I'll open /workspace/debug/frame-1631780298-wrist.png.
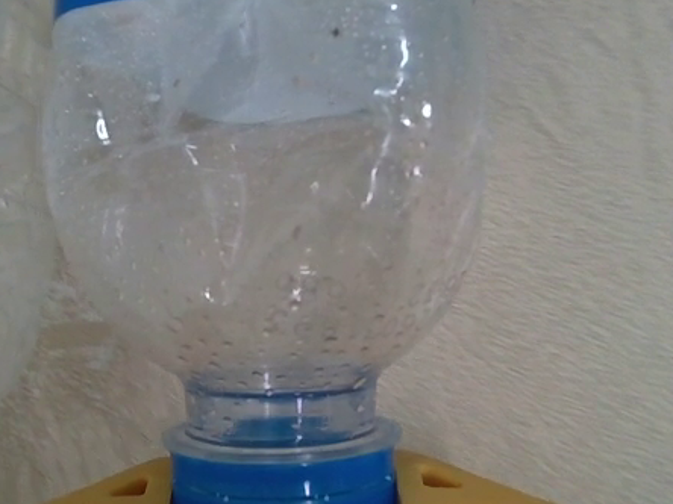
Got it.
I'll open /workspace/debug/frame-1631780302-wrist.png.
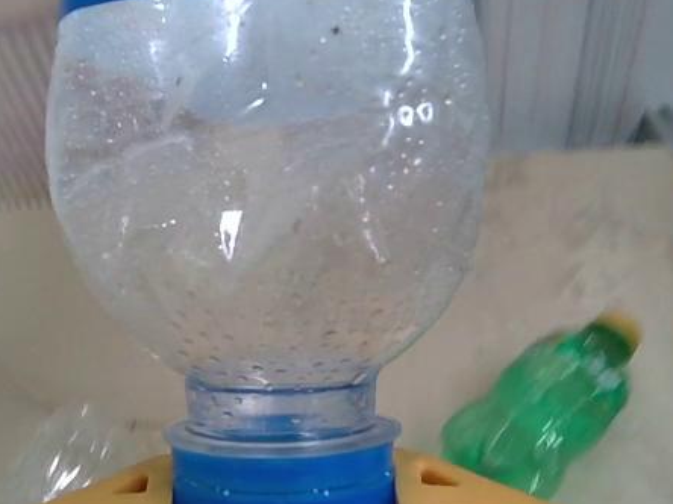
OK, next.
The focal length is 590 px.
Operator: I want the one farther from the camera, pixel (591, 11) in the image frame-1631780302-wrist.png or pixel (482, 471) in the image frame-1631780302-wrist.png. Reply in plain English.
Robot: Pixel (591, 11) in the image frame-1631780302-wrist.png is deeper.
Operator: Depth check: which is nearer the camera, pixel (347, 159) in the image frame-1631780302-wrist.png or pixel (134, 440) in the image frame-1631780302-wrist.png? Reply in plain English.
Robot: Pixel (347, 159) in the image frame-1631780302-wrist.png is nearer the lens.
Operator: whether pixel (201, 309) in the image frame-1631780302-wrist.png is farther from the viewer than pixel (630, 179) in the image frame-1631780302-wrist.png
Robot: No.
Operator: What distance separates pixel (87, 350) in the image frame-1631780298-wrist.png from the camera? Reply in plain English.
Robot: 11.6 cm, roughly.
